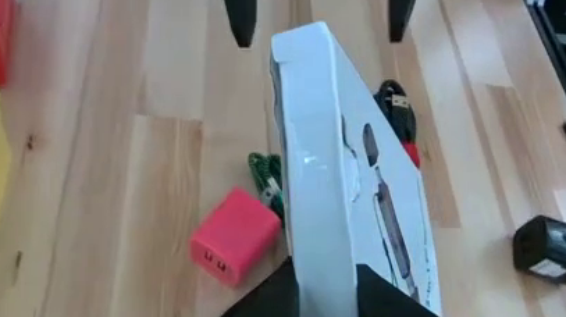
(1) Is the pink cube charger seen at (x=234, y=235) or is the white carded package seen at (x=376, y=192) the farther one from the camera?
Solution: pink cube charger
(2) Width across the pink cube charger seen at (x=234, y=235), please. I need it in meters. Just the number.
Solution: 0.047
